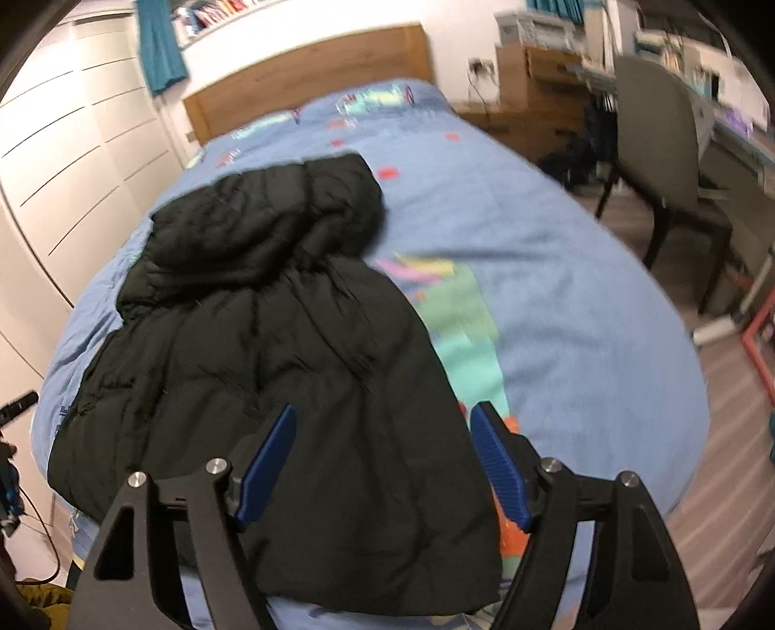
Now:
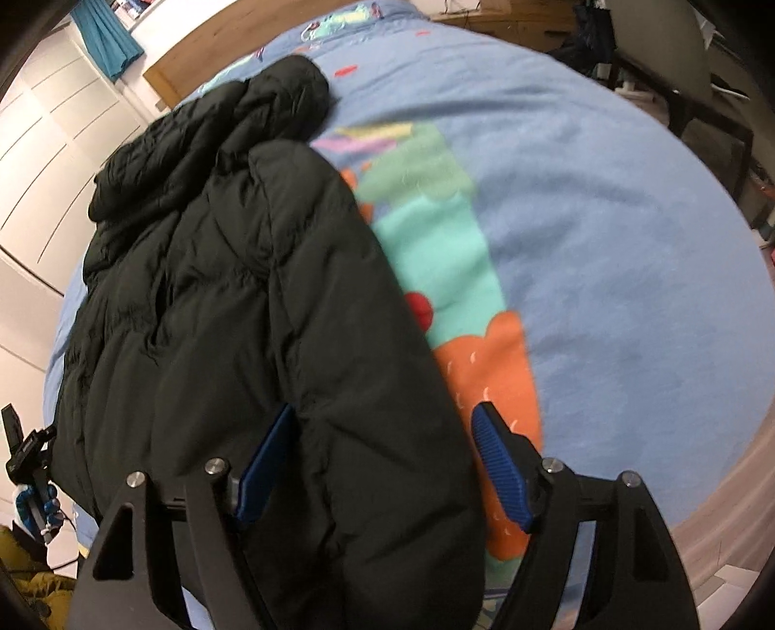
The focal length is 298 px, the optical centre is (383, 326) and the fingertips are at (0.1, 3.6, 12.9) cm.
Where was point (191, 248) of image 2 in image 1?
[291, 339]
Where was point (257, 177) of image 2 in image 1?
[350, 293]
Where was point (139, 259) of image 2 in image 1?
[226, 327]
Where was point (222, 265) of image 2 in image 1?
[325, 361]
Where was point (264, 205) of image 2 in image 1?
[365, 323]
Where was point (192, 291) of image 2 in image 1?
[296, 376]
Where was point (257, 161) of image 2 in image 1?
[344, 275]
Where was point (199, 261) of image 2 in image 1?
[302, 353]
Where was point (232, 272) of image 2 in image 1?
[334, 368]
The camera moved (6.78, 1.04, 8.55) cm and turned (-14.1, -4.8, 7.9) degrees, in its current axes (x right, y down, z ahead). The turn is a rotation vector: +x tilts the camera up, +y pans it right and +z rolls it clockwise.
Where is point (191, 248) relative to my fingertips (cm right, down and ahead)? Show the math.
In image 1: (291, 339)
Lens distortion: too large to triangulate
Depth ~ 16.1 cm
Right of the camera ~ -12.6 cm
Down from the camera ~ -5.1 cm
Offset = (right, down, depth) - fingertips = (-12.6, -5.1, 16.1) - (0.1, 3.6, 12.9) = (-12.7, -8.7, 3.2) cm
Is that point where the fingertips would close? no
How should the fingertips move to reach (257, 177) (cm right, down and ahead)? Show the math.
In image 1: (350, 293)
Lens distortion: too large to triangulate
Depth ~ 17.3 cm
Right of the camera ~ -8.6 cm
Down from the camera ~ -10.3 cm
Offset = (right, down, depth) - fingertips = (-8.6, -10.3, 17.3) - (0.1, 3.6, 12.9) = (-8.7, -13.9, 4.4) cm
Is that point where the fingertips would close? no
